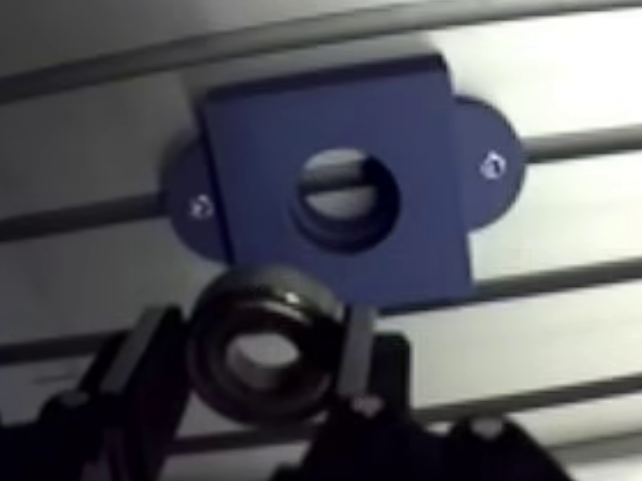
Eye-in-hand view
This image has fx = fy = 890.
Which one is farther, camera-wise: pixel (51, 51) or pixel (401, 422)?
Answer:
Pixel (51, 51)
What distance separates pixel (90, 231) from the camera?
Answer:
12.0 in
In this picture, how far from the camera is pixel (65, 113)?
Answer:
11.4 in
